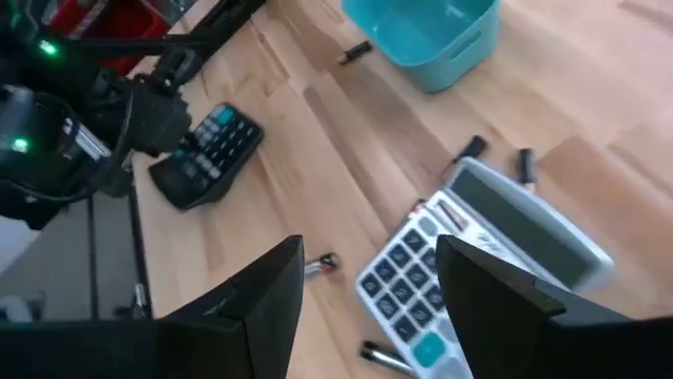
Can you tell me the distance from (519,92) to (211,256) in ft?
1.22

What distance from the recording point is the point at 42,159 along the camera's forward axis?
287 mm

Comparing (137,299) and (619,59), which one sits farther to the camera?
(137,299)

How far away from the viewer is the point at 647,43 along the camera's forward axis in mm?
254

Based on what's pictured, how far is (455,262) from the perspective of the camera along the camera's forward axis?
0.09 meters

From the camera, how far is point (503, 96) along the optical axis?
0.976ft

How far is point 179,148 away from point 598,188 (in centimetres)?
45.9

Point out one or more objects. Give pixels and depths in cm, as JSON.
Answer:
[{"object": "grey calculator", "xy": [415, 277], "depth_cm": 25.8}]

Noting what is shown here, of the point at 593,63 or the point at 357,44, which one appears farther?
the point at 357,44

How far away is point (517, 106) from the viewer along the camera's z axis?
0.29 m

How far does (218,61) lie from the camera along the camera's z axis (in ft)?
1.82

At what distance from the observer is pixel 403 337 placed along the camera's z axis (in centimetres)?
24.9

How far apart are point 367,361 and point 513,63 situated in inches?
11.34

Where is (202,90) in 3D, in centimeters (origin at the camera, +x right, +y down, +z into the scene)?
(-21.6, -15.9, 55.3)

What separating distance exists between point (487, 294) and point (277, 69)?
455 mm

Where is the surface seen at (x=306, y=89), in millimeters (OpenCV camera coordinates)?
(-37, -125, 430)

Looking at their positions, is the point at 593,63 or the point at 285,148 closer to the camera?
the point at 593,63

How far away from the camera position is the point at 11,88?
0.27 meters
